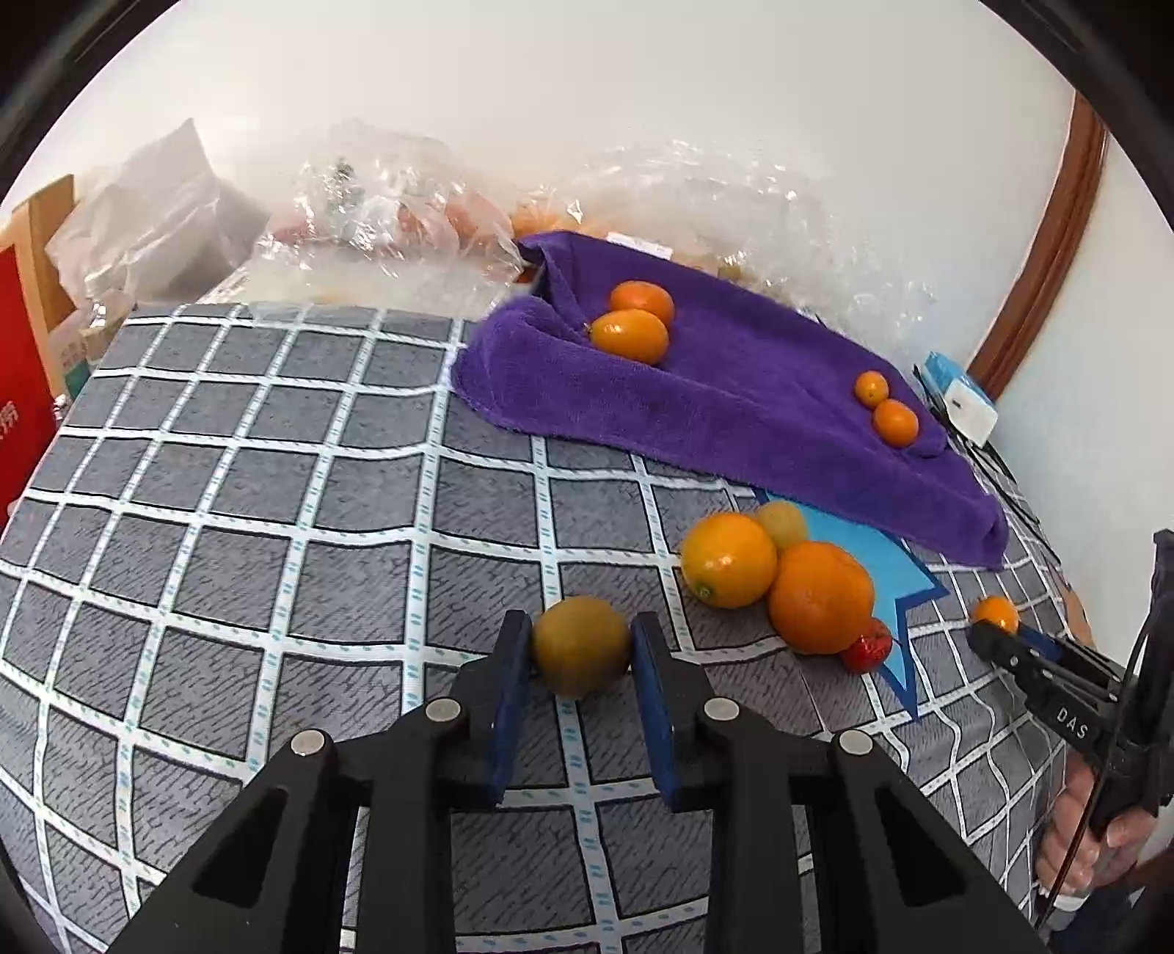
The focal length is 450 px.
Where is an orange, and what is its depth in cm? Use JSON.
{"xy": [727, 555], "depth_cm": 13.7}
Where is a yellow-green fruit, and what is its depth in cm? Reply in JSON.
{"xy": [580, 643], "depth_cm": 10.3}
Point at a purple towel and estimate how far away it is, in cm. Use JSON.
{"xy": [792, 379], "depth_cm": 29.6}
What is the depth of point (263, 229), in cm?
35.0
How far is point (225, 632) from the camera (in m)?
0.096
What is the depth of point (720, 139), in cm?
33.2
